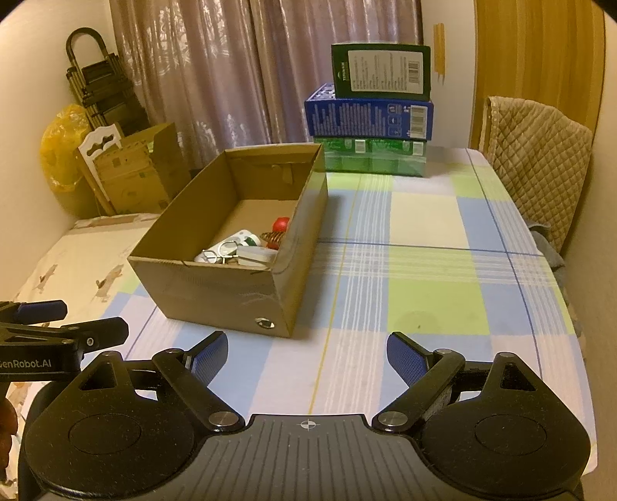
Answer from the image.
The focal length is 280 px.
Could you estimate how far pixel <346, 75> is from the camera? -> roughly 50.3 centimeters
How far from the camera would you say pixel <77, 176> is? -> roughly 115.9 centimeters
How far away from the viewer does pixel <253, 52> sit? -> roughly 126.9 centimeters
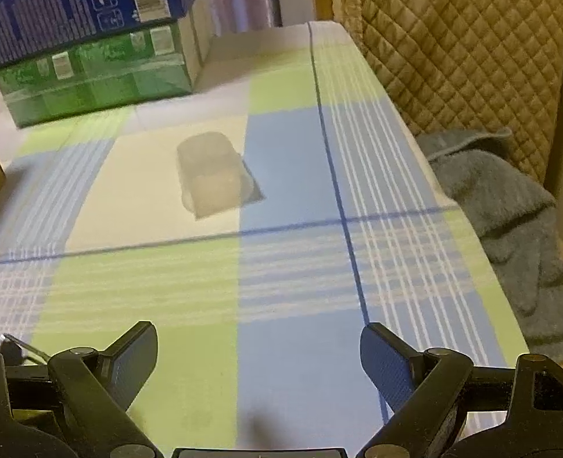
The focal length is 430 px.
Could you estimate how far pixel <261, 217> is from the camera? -> roughly 32.7 centimeters
How far from the camera would you say pixel <162, 396> is? -> roughly 22.6 centimeters
How far away from the viewer does pixel <449, 270> sit? -> roughly 26.7 centimeters
